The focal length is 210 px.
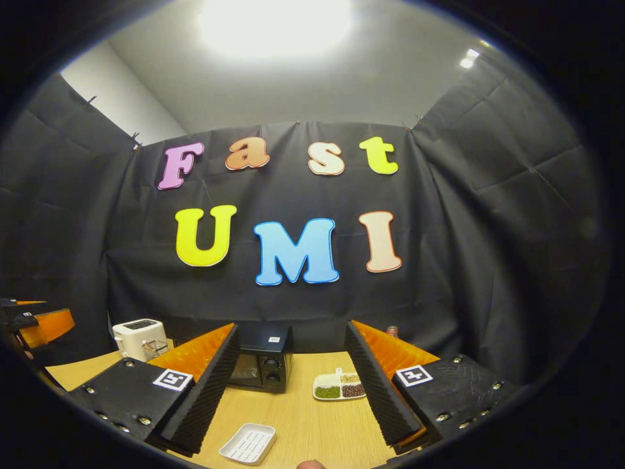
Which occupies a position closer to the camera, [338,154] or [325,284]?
[325,284]

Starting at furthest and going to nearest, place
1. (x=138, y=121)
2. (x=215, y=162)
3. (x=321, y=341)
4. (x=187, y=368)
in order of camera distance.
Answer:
(x=138, y=121) → (x=215, y=162) → (x=321, y=341) → (x=187, y=368)

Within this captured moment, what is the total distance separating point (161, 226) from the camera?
857mm

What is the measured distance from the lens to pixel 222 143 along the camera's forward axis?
1052 millimetres

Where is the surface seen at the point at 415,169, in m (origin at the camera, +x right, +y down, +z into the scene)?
(0.636, -0.446, 1.120)

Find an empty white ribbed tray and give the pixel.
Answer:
(248, 443)

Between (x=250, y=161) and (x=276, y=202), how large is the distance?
0.319 metres

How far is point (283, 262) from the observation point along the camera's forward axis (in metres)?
0.844

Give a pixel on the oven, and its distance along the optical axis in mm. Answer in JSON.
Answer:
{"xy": [261, 368], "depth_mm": 415}

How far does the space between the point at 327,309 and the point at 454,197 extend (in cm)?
93.2

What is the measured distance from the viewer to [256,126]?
3.682 feet

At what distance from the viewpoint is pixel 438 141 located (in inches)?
40.36

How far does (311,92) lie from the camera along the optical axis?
5.764 ft

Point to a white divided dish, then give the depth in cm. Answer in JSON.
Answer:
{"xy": [339, 385], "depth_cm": 42.3}

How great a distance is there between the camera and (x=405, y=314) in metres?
0.803

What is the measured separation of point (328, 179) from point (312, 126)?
0.502 metres

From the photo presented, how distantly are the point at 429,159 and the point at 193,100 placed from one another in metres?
2.592

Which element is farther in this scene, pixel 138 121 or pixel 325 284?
pixel 138 121

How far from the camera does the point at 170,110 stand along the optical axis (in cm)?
178.5

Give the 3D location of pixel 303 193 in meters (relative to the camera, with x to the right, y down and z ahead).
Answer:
(-0.039, -0.217, 0.969)
